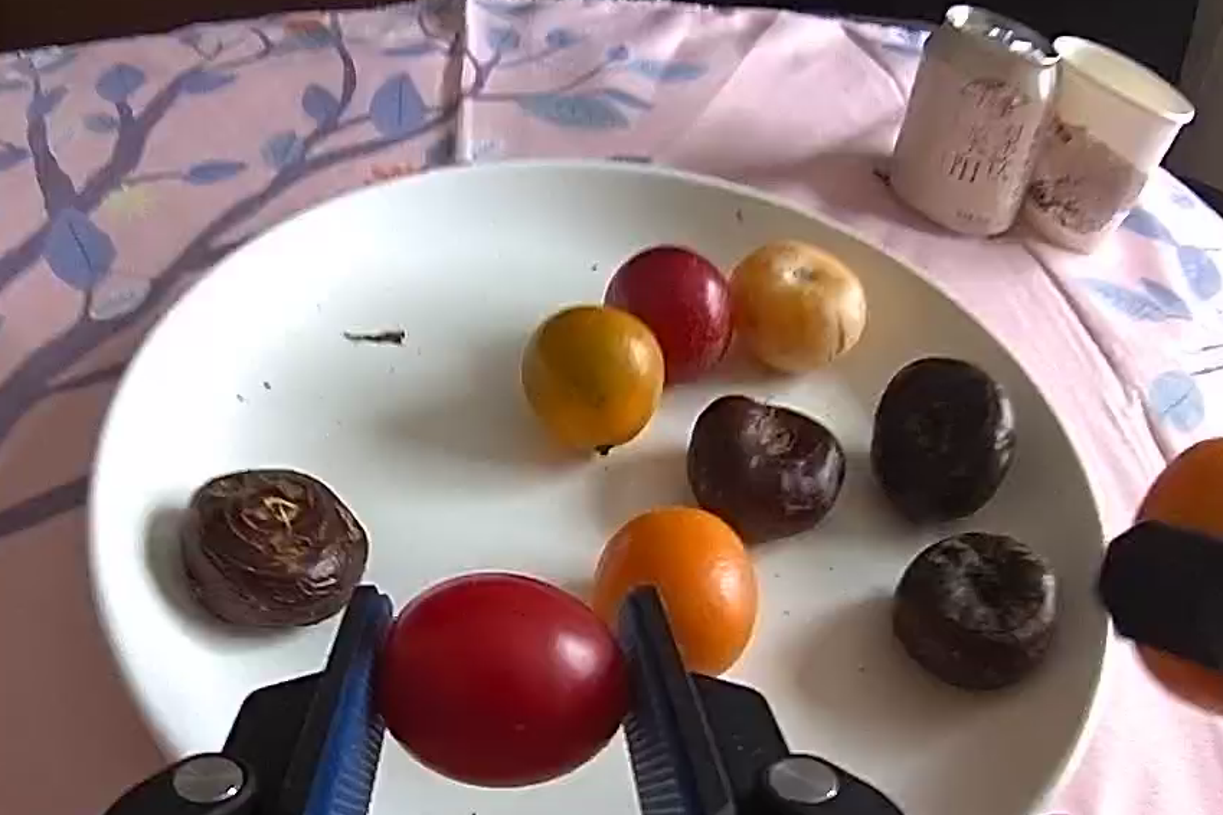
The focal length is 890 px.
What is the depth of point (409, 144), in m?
0.36
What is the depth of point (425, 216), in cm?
28.6
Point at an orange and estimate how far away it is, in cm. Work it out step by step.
Position in the image: (693, 556)
Opposite edges: (610, 541), (754, 622)
Span in pixels = √((754 − 610)² + (622 − 541)²) = 165 px
Actual span ≈ 3.5 cm
Distance = focal length × actual span ÷ span in pixels = 890 × 3.5 ÷ 165 = 18.9 cm
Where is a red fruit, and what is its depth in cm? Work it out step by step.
Position in the image: (669, 290)
Opposite edges: (637, 254), (720, 360)
Span in pixels = √((720 − 637)² + (360 − 254)²) = 135 px
Actual span ≈ 3.8 cm
Distance = focal length × actual span ÷ span in pixels = 890 × 3.8 ÷ 135 = 25.1 cm
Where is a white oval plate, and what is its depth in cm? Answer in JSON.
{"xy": [252, 375], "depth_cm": 24.4}
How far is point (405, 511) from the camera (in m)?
0.22
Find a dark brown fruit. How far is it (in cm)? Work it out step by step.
Position in the image: (277, 556)
Opposite edges: (183, 549), (368, 549)
Span in pixels = 368 − 183 = 185 px
Actual span ≈ 4.1 cm
Distance = focal length × actual span ÷ span in pixels = 890 × 4.1 ÷ 185 = 19.7 cm
